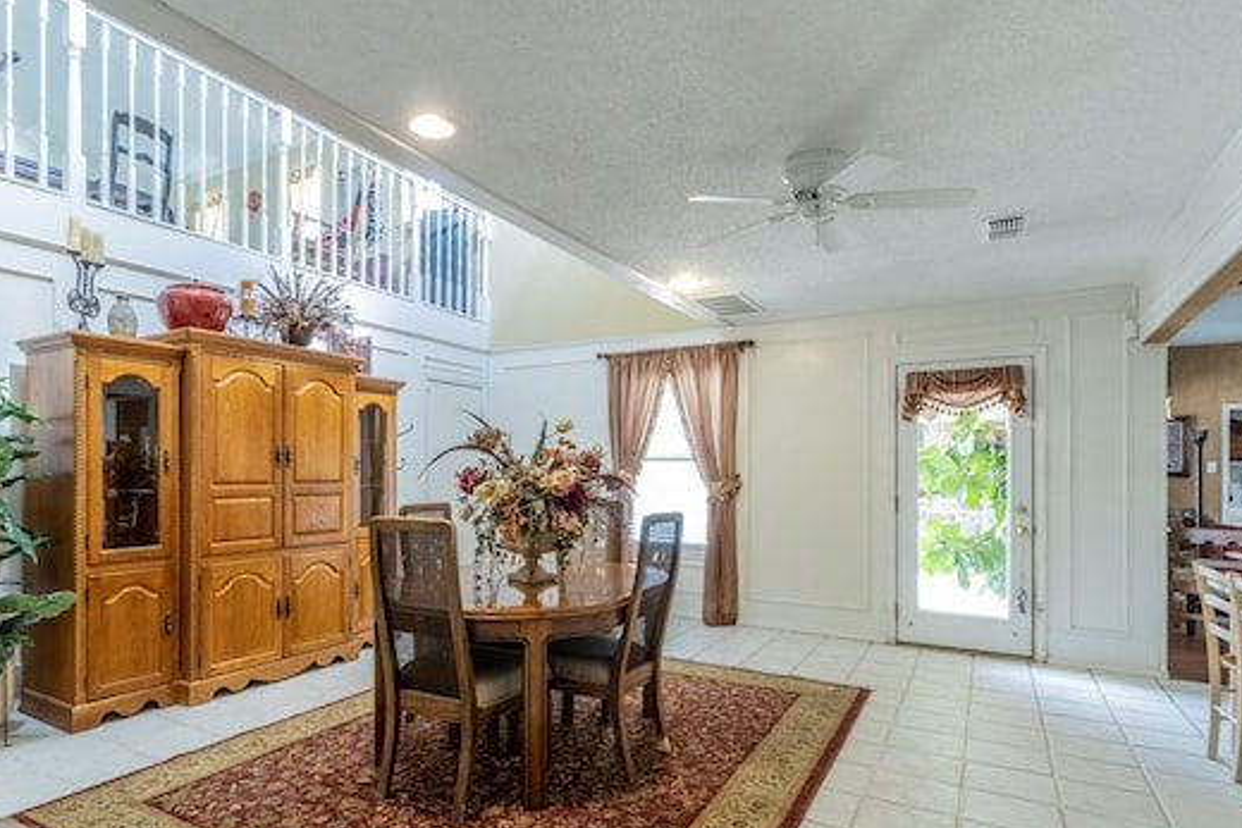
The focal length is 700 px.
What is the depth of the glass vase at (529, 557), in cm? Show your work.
Endpoints: (529, 528), (529, 587)
True size ≈ 25.8 cm
Apparent size = 587 − 528 = 59 px
Depth = focal length × true size / apparent size = 700 × 25.8 / 59 = 306.1 cm
